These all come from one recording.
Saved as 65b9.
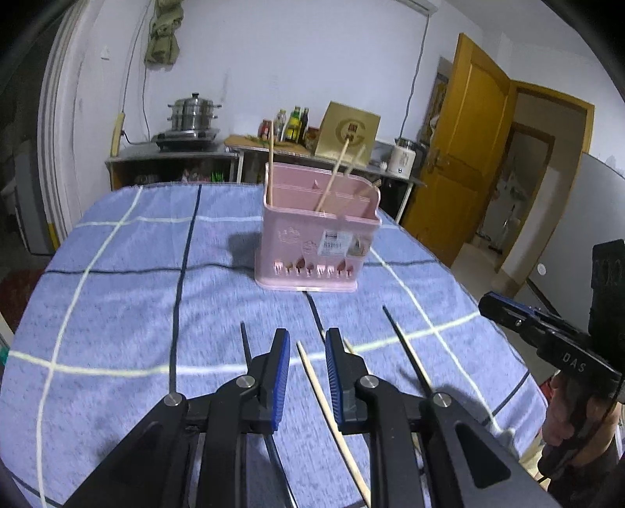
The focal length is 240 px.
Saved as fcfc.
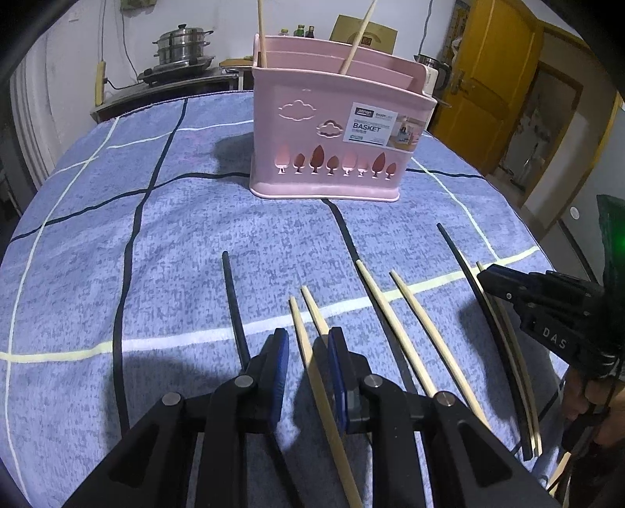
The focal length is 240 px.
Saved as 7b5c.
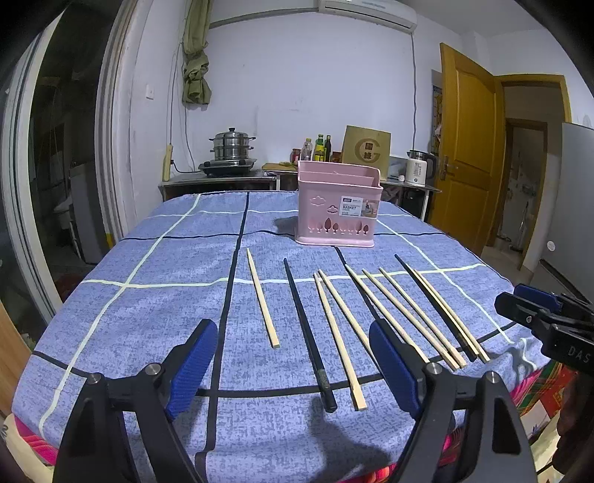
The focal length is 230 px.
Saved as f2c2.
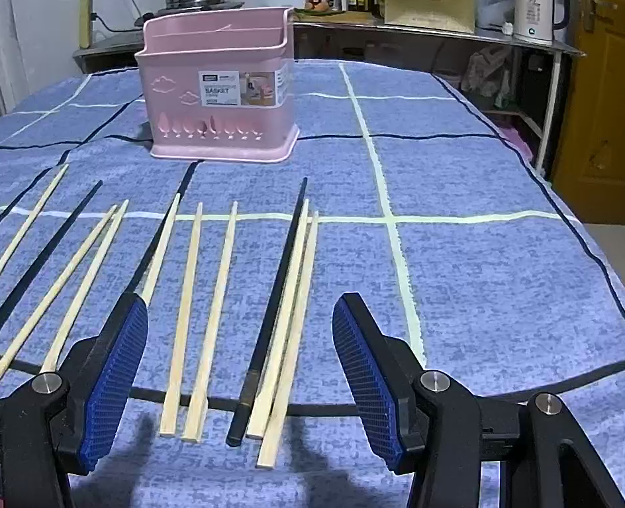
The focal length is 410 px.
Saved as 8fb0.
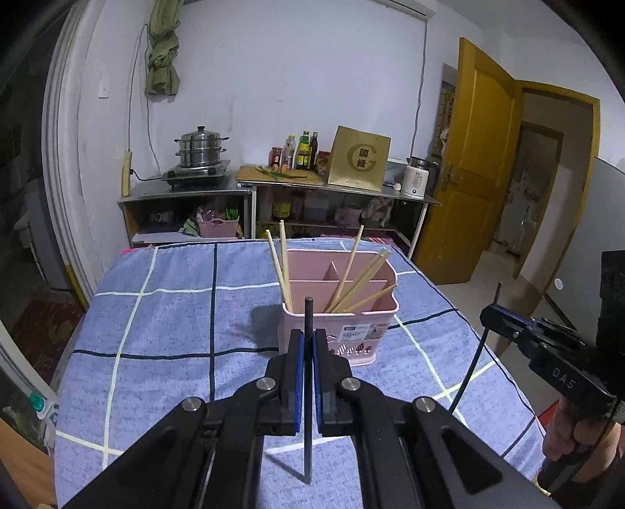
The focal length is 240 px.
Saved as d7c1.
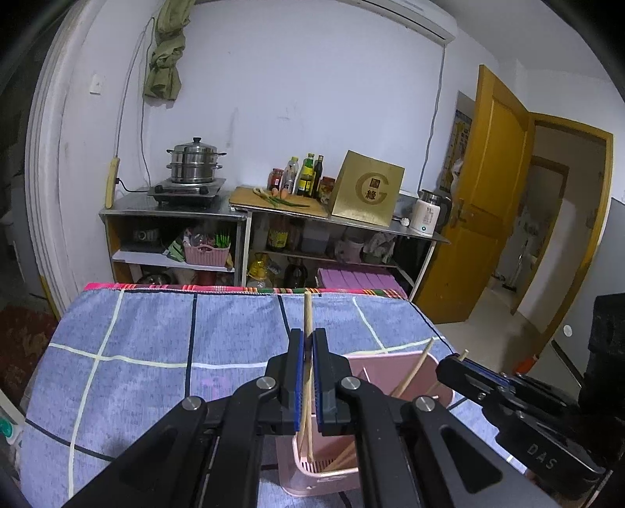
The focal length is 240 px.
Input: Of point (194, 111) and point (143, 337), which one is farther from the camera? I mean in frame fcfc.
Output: Point (194, 111).
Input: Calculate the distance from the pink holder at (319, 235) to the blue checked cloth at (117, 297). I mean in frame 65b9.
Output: 0.263 m.
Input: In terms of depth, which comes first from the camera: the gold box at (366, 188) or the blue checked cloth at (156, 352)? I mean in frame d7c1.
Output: The blue checked cloth.
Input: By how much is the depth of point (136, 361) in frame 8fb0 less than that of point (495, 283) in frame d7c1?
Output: 2.515 m.
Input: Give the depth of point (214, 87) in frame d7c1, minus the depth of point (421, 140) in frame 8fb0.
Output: -0.487 m.
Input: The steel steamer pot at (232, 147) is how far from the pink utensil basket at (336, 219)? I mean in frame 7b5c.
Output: 1.202 m.
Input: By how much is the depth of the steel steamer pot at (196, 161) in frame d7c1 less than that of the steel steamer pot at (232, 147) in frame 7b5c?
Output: 0.345 m.
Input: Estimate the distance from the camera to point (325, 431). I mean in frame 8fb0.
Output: 0.066 m.
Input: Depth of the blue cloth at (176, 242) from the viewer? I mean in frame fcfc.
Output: 0.151 m.
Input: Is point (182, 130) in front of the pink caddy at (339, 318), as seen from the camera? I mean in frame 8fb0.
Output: No.
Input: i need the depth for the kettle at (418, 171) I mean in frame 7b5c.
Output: 1.245 m.
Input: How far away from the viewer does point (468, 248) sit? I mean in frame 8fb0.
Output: 1.691 m.
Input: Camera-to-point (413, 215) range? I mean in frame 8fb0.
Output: 1.486 m.
